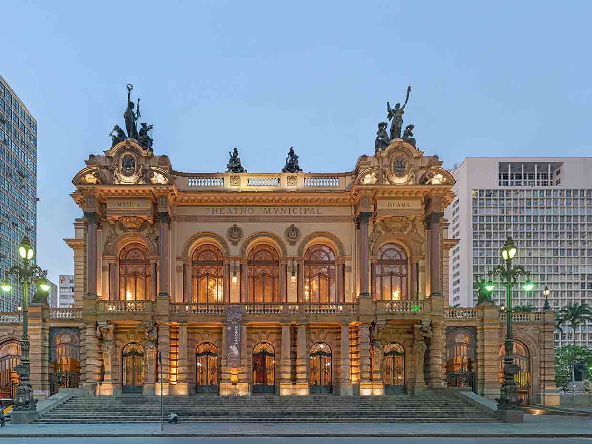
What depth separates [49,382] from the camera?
145 feet

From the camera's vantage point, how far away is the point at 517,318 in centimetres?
4732

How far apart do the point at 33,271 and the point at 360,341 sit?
19143 millimetres

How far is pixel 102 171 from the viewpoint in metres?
45.4

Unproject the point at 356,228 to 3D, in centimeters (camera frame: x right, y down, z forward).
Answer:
(388, 43, 4611)

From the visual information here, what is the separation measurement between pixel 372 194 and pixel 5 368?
26.2 metres

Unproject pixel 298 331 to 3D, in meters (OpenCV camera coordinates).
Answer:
(0.13, 6.66, 43.82)

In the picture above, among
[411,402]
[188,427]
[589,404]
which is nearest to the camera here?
[188,427]

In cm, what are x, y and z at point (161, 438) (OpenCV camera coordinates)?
(-507, 817, 2713)

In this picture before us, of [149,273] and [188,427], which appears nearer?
[188,427]

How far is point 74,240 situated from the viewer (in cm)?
5017

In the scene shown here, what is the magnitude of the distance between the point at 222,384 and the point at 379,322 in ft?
33.4

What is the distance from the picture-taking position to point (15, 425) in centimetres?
3416

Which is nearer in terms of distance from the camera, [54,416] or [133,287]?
[54,416]

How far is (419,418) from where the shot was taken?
36.5m

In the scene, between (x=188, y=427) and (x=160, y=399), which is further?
(x=160, y=399)

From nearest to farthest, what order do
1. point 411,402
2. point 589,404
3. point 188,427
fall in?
point 188,427 < point 411,402 < point 589,404

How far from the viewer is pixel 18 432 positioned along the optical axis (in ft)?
97.3

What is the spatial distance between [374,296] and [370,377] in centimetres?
534

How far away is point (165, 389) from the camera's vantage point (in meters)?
42.8

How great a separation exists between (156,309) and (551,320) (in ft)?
82.6

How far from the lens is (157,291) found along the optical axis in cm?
4487

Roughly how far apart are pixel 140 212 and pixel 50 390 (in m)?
12.3
